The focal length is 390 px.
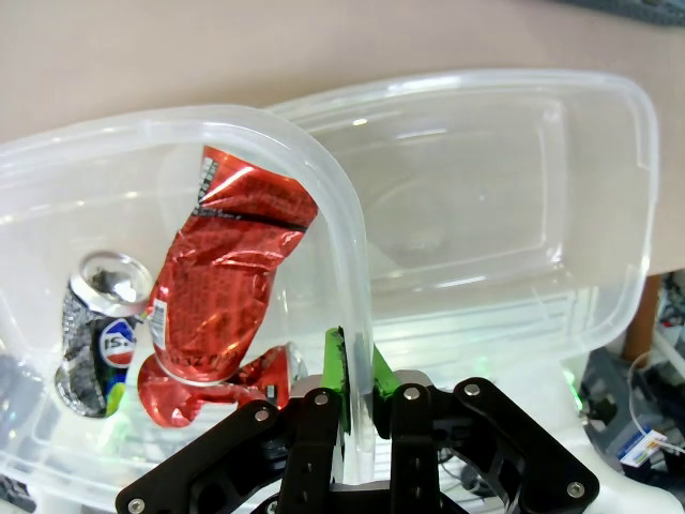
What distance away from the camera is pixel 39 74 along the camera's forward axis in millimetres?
253

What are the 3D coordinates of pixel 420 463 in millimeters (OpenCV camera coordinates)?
(18, 45, 80)

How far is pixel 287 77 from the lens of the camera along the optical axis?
0.882ft

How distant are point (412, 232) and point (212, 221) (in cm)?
20.5

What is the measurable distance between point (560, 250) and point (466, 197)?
0.114 meters

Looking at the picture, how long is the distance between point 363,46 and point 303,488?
28.0cm

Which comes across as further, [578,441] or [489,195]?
[578,441]

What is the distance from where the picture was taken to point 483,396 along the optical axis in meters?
0.103

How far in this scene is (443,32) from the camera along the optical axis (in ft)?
0.822

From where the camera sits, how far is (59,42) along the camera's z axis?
0.793ft

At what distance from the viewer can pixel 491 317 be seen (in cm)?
36.4

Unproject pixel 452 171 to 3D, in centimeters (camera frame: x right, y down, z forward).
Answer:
(8.8, -7.5, 30.1)

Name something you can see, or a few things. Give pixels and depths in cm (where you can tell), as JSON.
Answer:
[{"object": "crushed red can", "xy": [230, 278], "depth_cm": 15.9}, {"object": "dark silvery can", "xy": [97, 332]}]

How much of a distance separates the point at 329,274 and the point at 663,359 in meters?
1.902

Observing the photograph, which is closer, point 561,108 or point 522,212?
point 561,108

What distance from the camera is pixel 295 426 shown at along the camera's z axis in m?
0.099

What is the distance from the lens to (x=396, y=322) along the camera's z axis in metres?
0.366
